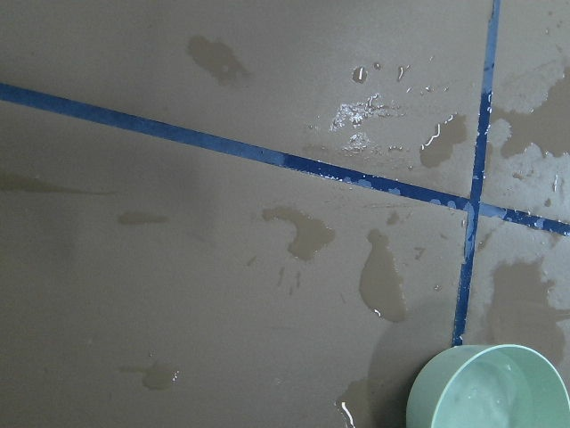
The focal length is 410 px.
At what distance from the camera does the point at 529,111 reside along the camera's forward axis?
1.153 feet

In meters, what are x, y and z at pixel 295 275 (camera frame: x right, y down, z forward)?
(0.007, 0.041, 0.283)

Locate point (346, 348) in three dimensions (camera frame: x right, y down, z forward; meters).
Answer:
(0.043, 0.093, 0.292)

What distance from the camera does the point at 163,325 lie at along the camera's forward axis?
0.840 feet

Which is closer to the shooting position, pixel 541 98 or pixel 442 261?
pixel 442 261

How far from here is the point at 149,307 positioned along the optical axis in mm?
254

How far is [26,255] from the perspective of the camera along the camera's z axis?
0.772ft

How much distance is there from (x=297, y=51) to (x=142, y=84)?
108 mm

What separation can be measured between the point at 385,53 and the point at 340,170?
0.10 metres

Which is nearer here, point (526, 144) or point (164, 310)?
point (164, 310)

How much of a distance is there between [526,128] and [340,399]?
10.53 inches

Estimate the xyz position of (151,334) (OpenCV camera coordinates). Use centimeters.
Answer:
(-8.2, 7.2, 25.4)

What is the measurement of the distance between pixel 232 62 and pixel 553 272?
312 millimetres

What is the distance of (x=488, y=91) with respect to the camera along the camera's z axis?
33.9 cm

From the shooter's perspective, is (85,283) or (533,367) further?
(533,367)

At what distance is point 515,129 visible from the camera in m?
0.35

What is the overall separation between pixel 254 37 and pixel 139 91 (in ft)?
0.28

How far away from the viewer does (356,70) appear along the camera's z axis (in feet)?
1.00

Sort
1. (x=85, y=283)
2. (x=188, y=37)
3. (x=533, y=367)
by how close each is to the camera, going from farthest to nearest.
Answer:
(x=533, y=367) > (x=188, y=37) > (x=85, y=283)

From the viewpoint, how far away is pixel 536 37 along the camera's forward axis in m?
0.36

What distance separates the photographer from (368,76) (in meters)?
0.31

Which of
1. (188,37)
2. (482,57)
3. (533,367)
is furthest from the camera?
(482,57)

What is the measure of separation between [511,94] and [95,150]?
0.33 meters
